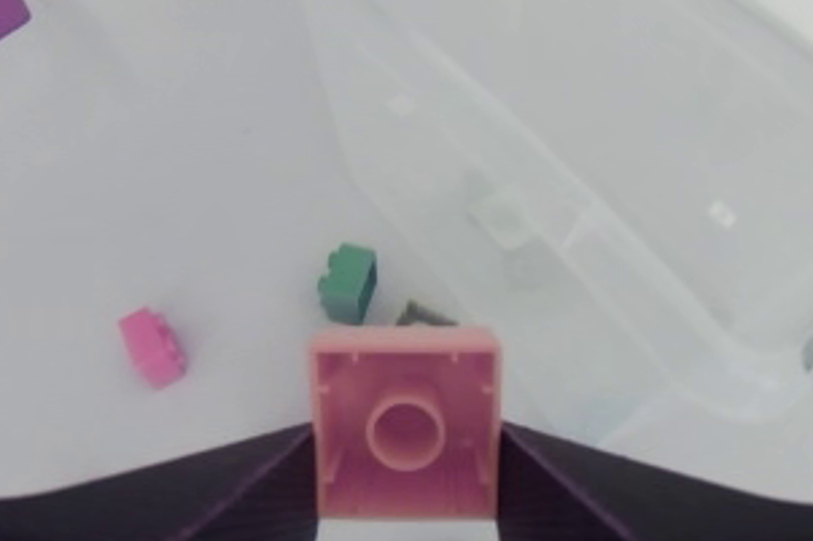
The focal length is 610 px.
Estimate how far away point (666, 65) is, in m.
0.30
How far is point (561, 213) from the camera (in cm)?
15.7
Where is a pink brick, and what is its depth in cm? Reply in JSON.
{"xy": [399, 378], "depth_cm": 10.0}
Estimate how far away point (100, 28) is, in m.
0.48
